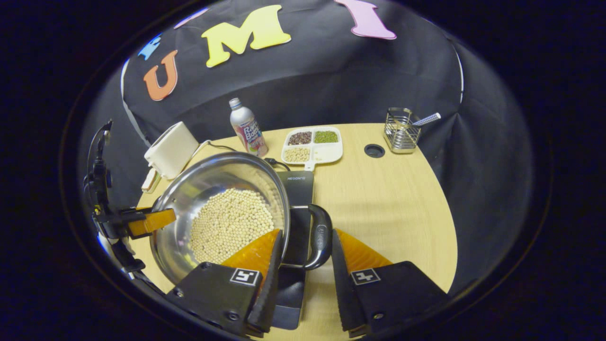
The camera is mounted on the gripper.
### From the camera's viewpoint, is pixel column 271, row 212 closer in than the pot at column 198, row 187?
yes

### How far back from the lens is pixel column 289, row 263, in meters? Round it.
0.17

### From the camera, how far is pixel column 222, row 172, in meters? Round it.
0.24

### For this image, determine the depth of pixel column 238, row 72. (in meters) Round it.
0.42

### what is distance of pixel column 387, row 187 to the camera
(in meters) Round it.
0.27

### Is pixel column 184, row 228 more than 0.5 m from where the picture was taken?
no

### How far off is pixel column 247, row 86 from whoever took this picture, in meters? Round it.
0.47

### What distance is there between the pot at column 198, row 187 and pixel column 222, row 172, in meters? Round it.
0.07

